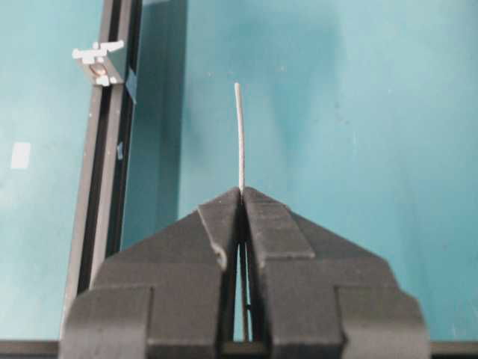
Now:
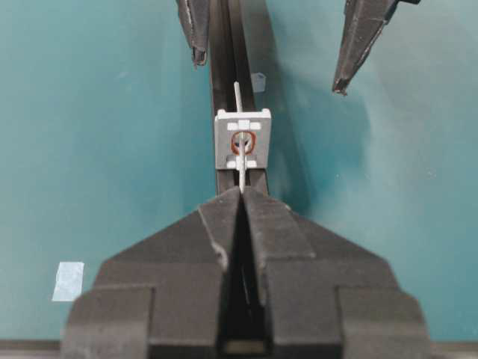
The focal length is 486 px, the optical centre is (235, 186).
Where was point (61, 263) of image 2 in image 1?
[16, 144]
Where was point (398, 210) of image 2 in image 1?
[245, 102]
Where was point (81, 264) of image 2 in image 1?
[29, 146]
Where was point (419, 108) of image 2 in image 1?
[292, 12]
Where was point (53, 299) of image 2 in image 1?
[11, 167]
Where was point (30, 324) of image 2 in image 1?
out of view
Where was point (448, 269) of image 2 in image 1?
[266, 146]
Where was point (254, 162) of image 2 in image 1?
[113, 80]
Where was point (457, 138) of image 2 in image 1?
[314, 39]
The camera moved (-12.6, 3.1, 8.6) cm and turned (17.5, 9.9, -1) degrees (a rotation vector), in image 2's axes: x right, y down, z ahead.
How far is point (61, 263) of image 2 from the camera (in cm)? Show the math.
In image 1: (16, 144)
Lens distortion: small
Without the rotation = (16, 144) rotated by (-17.5, -9.9, 1) degrees = (-102, 293)
Disparity in x = -102 - 61 = -163 px
Pixels from centre = -102 - 235 = -337 px
Depth = (focal length * move right - pixels from centre * move ahead) / disparity = (486 * (-12.6) - (-337) * 8.6) / (-163) = (-6123.6 - (-2898.2)) / (-163) = -3225.4 / (-163) = 19.8 cm
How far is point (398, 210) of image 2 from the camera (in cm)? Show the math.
In image 1: (245, 102)
Lens distortion: small
Without the rotation = (245, 102) rotated by (-17.5, -9.9, 1) degrees = (160, 251)
Disparity in x = 160 - 398 = -238 px
Pixels from centre = 160 - 235 = -75 px
Depth = (focal length * move right - pixels from centre * move ahead) / disparity = (486 * (-12.6) - (-75) * 8.6) / (-238) = (-6123.6 - (-645)) / (-238) = -5478.6 / (-238) = 23.0 cm
